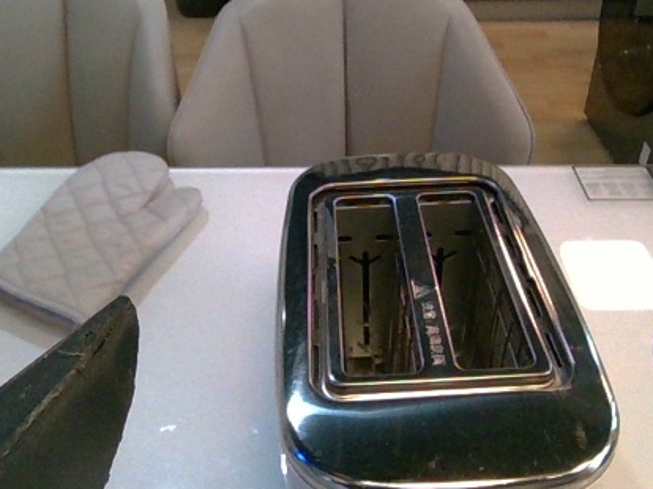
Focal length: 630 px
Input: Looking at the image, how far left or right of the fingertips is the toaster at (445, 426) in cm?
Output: 3.4 cm to the right.
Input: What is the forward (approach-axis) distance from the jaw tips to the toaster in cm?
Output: 9.9 cm.
